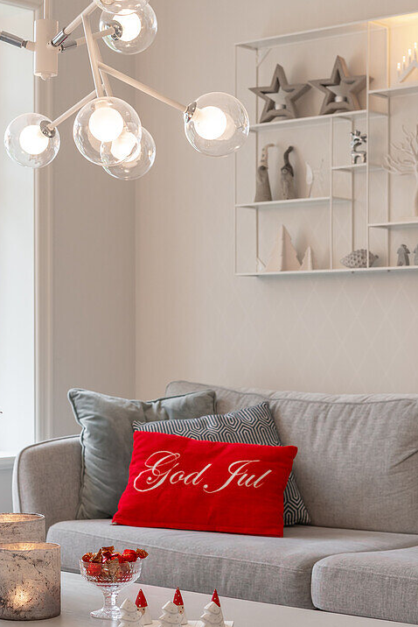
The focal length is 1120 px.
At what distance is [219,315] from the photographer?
187 inches

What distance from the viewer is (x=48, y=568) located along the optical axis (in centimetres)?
224

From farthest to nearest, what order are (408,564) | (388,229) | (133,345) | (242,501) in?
(133,345)
(388,229)
(242,501)
(408,564)

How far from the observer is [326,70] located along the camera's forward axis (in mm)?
4397

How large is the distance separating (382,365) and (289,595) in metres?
1.32

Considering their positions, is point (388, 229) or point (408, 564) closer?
point (408, 564)

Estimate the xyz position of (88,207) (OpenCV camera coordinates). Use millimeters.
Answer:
(-527, -466, 4885)

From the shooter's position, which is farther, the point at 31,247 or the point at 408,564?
the point at 31,247

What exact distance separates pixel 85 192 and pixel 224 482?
1.75 metres

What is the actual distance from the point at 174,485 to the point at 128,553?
1421 mm

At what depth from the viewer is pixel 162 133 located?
16.4 ft

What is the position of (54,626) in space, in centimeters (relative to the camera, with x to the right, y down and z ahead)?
(-30, 61, 217)

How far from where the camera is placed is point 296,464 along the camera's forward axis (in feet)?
12.8

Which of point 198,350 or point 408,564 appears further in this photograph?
point 198,350

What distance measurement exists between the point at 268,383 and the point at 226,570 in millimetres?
1418

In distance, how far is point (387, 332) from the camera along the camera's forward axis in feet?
13.9

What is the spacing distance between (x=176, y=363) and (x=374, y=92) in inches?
59.1

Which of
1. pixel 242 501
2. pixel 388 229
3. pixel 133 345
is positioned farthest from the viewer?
pixel 133 345

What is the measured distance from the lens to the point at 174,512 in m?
3.63

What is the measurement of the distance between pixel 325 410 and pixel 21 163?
5.24 feet

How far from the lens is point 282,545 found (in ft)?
10.9

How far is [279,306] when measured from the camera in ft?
14.9

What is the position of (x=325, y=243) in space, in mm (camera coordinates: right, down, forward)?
(456, -275, 4389)
